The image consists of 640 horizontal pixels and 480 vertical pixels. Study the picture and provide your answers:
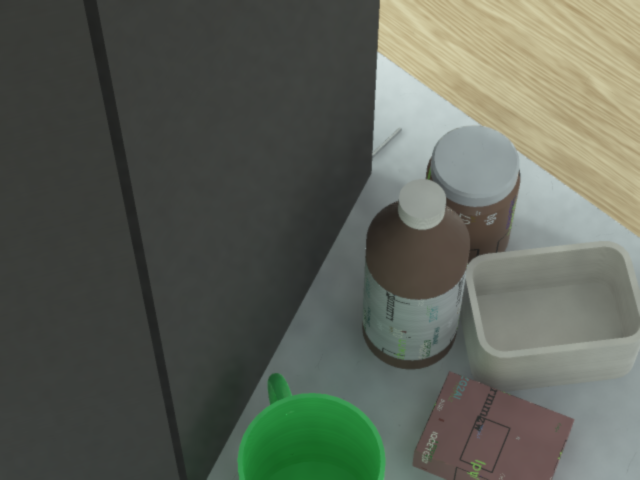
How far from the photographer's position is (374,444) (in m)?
0.993

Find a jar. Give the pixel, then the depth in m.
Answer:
[478,183], 1.084 m

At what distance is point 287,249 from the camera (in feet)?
3.454

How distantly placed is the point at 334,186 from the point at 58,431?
1.008 ft

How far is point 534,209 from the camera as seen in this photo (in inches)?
47.06

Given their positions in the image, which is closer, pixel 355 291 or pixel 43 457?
pixel 43 457

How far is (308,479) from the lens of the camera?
1.078 metres

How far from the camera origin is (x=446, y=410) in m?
1.080

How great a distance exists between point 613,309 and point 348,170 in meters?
0.219

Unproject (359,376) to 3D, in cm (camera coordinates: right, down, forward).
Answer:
(2.8, 9.8, 112.3)

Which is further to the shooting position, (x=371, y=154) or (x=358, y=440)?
(x=371, y=154)

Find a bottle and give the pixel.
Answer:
[414, 277]

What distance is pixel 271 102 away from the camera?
2.920 feet

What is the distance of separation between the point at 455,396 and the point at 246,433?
6.83 inches

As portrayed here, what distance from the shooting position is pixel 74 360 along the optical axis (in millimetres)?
831

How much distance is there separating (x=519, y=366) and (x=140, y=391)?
0.312m

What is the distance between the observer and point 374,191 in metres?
1.204

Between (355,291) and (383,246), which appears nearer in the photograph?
(383,246)

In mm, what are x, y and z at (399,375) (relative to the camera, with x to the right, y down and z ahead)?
(57, 97, 1123)
